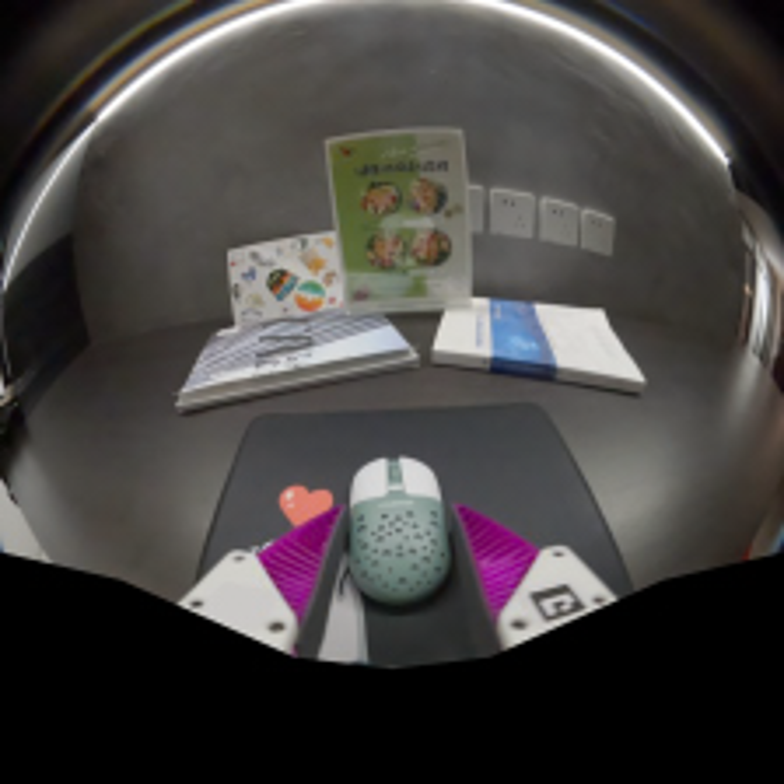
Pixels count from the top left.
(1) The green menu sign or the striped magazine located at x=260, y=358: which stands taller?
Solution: the green menu sign
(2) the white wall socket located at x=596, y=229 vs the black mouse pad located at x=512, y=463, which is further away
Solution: the white wall socket
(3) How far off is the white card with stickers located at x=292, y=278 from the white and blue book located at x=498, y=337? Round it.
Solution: about 37 centimetres
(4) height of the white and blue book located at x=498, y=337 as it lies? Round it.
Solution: about 3 centimetres
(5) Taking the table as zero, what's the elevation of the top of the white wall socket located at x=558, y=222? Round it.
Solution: about 23 centimetres
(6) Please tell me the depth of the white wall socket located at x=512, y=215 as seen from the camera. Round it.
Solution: about 47 centimetres
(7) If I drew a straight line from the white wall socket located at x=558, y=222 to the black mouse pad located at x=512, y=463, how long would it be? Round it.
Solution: about 50 centimetres
